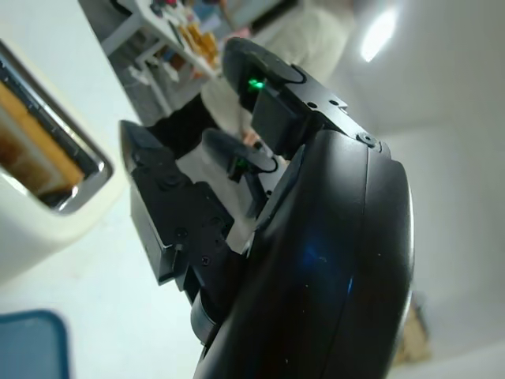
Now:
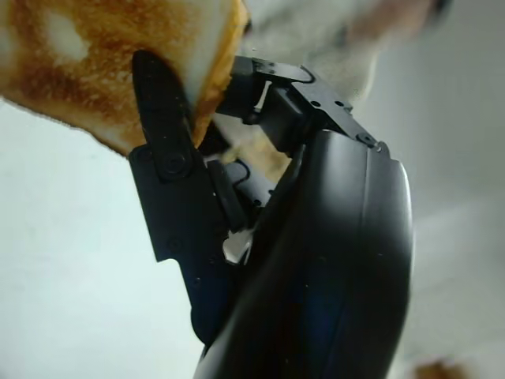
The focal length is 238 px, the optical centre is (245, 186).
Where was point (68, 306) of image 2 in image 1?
[129, 316]
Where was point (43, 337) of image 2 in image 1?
[109, 332]
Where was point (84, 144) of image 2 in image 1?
hidden
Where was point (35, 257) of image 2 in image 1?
[119, 272]
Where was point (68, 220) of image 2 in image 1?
[142, 253]
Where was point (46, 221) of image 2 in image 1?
[130, 250]
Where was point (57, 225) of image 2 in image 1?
[136, 254]
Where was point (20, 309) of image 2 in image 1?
[102, 306]
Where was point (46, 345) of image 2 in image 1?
[109, 339]
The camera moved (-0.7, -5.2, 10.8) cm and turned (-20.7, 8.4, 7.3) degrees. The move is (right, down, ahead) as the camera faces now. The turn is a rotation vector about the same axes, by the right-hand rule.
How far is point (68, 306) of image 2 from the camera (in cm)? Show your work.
In image 1: (129, 316)
Lens distortion: small
Without the rotation = (129, 316) rotated by (20.7, -8.4, -7.3) degrees = (113, 239)
Shift in y = 239 - 306 = -67 px
Pixels from centre = 239 - 186 = 53 px
Depth = (focal length * move down - pixels from centre * move ahead) / shift = (238 * (-5.2) - 53 * 10.8) / (-67) = (-1237.6 - 572.4) / (-67) = -1810 / (-67) = 27.0 cm
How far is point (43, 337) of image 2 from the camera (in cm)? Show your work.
In image 1: (109, 332)
Lens distortion: too large to triangulate
Depth ~ 23.6 cm
